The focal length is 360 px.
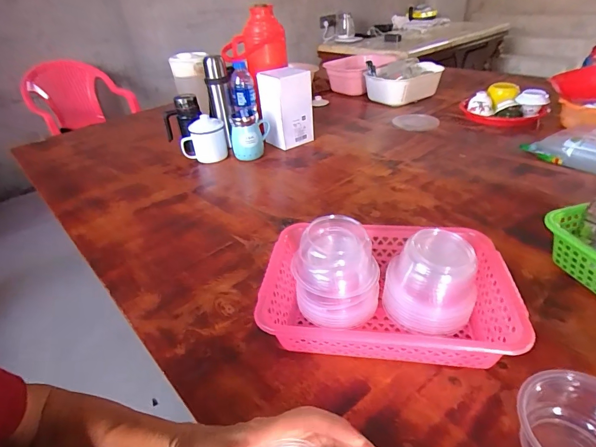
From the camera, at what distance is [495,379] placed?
416 mm

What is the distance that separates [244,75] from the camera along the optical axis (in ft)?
3.38

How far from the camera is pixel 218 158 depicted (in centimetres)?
107.0

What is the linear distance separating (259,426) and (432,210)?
57.0 cm

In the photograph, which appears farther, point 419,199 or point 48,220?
point 48,220

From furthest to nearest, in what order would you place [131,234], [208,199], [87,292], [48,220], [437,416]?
[48,220]
[87,292]
[208,199]
[131,234]
[437,416]

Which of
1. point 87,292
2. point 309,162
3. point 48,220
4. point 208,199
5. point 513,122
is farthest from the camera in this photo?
point 48,220

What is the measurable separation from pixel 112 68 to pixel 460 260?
2.27m

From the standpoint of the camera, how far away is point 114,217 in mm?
785

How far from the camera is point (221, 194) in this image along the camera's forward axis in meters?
0.85

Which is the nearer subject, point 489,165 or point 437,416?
point 437,416

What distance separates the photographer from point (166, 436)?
0.30 meters

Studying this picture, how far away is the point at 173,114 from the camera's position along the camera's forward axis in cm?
102.7

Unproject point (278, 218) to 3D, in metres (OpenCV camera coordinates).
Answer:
(-0.040, -0.010, 0.743)

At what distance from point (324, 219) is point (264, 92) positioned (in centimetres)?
63.3

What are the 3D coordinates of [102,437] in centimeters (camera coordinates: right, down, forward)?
(-17.3, 19.0, 31.9)

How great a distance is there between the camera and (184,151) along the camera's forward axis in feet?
3.36

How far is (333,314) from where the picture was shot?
0.47 metres

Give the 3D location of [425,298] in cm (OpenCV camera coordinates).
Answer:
(16.4, 9.7, 45.9)

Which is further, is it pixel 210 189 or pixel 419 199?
pixel 210 189

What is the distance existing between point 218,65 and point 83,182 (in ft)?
1.56

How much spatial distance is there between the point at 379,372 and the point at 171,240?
0.47 m

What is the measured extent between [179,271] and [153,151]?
631mm
